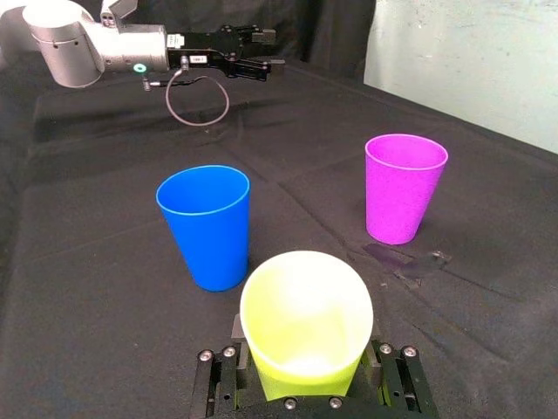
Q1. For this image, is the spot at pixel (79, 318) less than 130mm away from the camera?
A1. No.

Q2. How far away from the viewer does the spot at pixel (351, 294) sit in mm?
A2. 161mm.

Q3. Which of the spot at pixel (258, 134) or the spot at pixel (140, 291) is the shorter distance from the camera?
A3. The spot at pixel (140, 291).

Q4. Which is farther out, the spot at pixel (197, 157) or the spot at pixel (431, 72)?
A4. The spot at pixel (431, 72).

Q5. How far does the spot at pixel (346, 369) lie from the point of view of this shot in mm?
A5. 138mm.

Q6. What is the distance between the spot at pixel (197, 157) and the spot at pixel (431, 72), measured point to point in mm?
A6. 699mm.

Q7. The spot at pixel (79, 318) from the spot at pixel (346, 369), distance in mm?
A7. 208mm.

